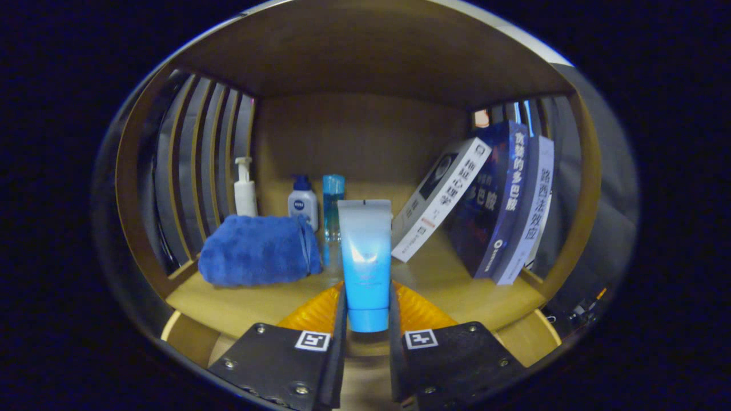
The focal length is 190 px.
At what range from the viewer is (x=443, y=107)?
35.7 centimetres

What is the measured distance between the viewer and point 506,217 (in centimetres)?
20.0

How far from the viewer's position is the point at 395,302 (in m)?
0.11

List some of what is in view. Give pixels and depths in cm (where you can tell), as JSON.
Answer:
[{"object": "white pump bottle", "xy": [245, 190], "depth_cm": 29.8}, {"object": "slim clear blue bottle", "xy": [333, 205]}, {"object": "folded blue towel", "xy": [256, 249], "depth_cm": 19.0}, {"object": "blue cap", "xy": [302, 184], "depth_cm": 34.3}]

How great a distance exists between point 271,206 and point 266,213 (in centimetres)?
2.5

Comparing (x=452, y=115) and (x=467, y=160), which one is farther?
(x=452, y=115)

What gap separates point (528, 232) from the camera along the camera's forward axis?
180 millimetres

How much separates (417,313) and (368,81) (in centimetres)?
40.0

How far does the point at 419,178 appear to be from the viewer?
41.4cm

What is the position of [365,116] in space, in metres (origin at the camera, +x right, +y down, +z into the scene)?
(-0.010, -0.240, 0.355)

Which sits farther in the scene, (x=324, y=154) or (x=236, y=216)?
(x=324, y=154)

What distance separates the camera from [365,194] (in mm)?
415

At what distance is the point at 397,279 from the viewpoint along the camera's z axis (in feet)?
0.80

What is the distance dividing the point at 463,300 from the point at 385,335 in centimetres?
11.7

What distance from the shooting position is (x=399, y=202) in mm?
428

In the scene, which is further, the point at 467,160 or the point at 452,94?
the point at 452,94

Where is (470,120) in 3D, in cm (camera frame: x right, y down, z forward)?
(25.1, -26.6, 36.2)

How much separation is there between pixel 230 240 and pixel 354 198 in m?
0.28
